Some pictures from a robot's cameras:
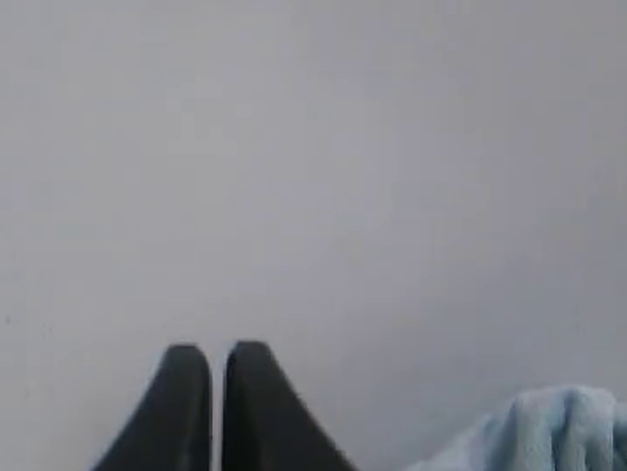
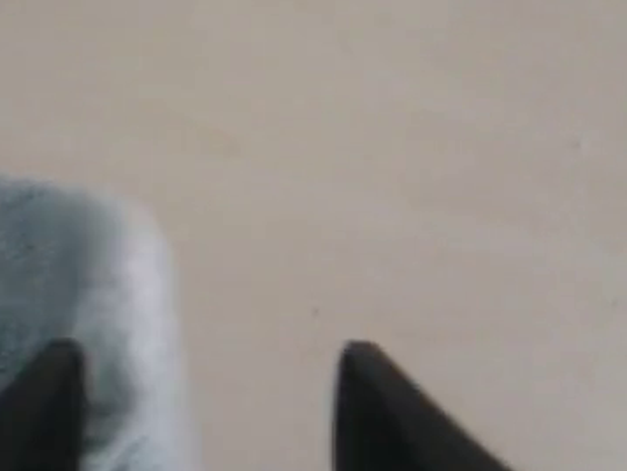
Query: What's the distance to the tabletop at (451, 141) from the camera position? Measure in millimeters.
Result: Around 296 mm
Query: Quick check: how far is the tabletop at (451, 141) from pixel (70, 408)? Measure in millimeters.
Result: Around 214 mm
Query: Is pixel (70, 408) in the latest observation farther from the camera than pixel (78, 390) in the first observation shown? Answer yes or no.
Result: No
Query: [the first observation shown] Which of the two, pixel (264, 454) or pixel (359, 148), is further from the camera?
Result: Pixel (359, 148)
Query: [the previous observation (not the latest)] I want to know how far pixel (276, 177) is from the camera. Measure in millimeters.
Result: Around 682 mm
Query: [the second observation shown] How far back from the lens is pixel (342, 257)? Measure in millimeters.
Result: Around 274 mm
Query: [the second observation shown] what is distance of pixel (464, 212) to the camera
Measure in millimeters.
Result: Around 295 mm
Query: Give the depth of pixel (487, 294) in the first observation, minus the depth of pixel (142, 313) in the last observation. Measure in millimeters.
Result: 439 mm
